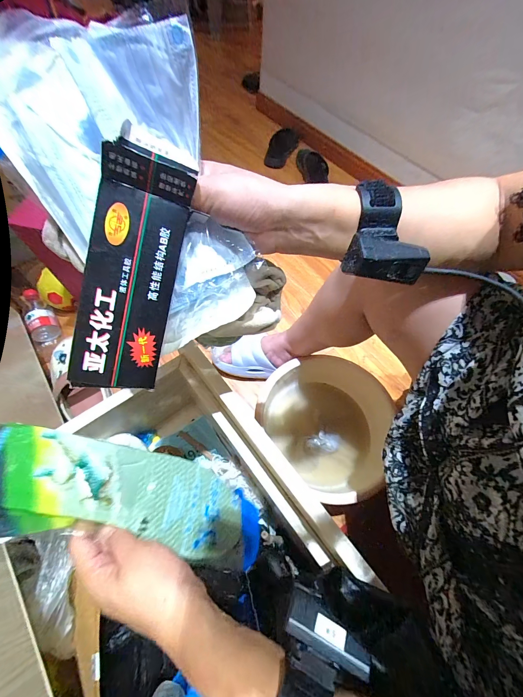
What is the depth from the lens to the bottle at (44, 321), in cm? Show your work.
Edge pixels: (29, 288), (50, 346)
Real span parallel to the image plane ≈ 16.0 cm
Span in the image = √((50 - 29)² + (346 - 288)²) = 62 px
Focal length ≈ 290 px
Depth = focal length × real span / span in the image = 290 × 16.0 / 62 = 74.8 cm
